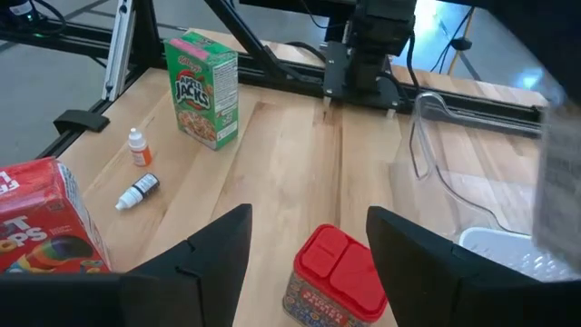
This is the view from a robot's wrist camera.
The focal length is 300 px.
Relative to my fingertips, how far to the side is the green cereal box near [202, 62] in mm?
Left by 99 mm
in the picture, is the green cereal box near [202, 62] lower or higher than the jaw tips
Higher
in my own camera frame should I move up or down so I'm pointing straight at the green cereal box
Up
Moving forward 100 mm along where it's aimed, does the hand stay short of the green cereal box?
Yes
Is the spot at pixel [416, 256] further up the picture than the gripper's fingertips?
No
